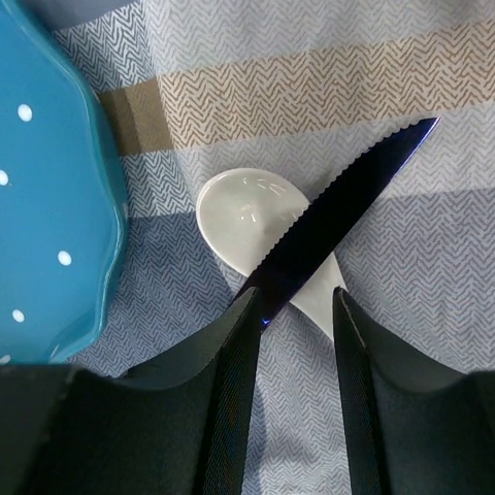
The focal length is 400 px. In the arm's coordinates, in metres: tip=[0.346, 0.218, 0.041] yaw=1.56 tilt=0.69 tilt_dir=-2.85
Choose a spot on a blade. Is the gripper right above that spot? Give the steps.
Blade: pixel (316, 232)
Going straight down, the gripper lands at: (305, 285)
Offset right in the picture ≈ 0.004 m
Offset up in the picture ≈ 0.022 m
Picture right, in the arm's axes = (cos(yaw), sin(yaw)) = (cos(1.56), sin(1.56)) = (0.011, 1.000)
Picture up, in the arm's axes = (-sin(yaw), cos(yaw)) = (-1.000, 0.011)
Move = offset right * picture right + offset up * picture up = 0.004 * (0.011, 1.000) + 0.022 * (-1.000, 0.011) = (-0.022, 0.004) m
New position = tip + move = (0.346, 0.218) + (-0.022, 0.004) = (0.324, 0.222) m
Distance to move = sqrt((-0.022)^2 + 0.004^2) = 0.022 m
Lined up (within 0.02 m)? 0.022 >= 0.02, so no
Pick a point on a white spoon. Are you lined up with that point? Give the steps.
White spoon: pixel (248, 206)
Going straight down, the gripper lands at: (305, 285)
Offset right in the picture ≈ -0.024 m
Offset up in the picture ≈ 0.031 m
Picture right, in the arm's axes = (cos(yaw), sin(yaw)) = (cos(1.56), sin(1.56)) = (0.011, 1.000)
Picture up, in the arm's axes = (-sin(yaw), cos(yaw)) = (-1.000, 0.011)
Move = offset right * picture right + offset up * picture up = -0.024 * (0.011, 1.000) + 0.031 * (-1.000, 0.011) = (-0.031, -0.024) m
New position = tip + move = (0.346, 0.218) + (-0.031, -0.024) = (0.315, 0.194) m
Distance to move = sqrt((-0.031)^2 + (-0.024)^2) = 0.039 m
Lined up (within 0.02 m)? 0.039 >= 0.02, so no
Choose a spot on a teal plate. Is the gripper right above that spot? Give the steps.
Teal plate: pixel (47, 198)
Going straight down, the gripper lands at: (305, 285)
Offset right in the picture ≈ -0.120 m
Offset up in the picture ≈ 0.033 m
Picture right, in the arm's axes = (cos(yaw), sin(yaw)) = (cos(1.56), sin(1.56)) = (0.011, 1.000)
Picture up, in the arm's axes = (-sin(yaw), cos(yaw)) = (-1.000, 0.011)
Move = offset right * picture right + offset up * picture up = -0.120 * (0.011, 1.000) + 0.033 * (-1.000, 0.011) = (-0.034, -0.120) m
New position = tip + move = (0.346, 0.218) + (-0.034, -0.120) = (0.312, 0.098) m
Distance to move = sqrt((-0.034)^2 + (-0.120)^2) = 0.125 m
Lined up (within 0.02 m)? 0.125 >= 0.02, so no
